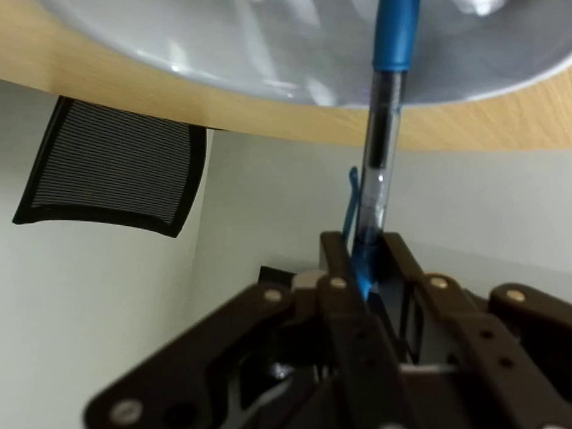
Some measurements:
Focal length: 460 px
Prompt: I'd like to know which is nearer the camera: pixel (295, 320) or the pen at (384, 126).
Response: pixel (295, 320)

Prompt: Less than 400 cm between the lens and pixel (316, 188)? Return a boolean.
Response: true

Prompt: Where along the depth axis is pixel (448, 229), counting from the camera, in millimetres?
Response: 1384 mm

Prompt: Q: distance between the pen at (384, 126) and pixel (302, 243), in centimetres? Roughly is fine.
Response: 156 cm

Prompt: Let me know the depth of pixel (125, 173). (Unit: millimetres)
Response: 1140 mm

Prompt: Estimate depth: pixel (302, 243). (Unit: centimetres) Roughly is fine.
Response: 170 cm

